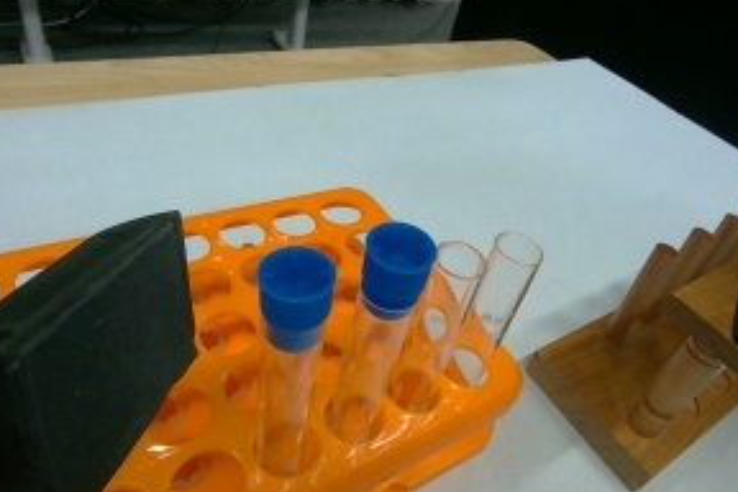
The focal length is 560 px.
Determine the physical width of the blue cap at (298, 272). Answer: 1.4 cm.
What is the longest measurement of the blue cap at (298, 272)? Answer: 2.2 cm.
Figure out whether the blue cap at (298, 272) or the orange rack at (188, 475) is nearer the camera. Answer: The blue cap.
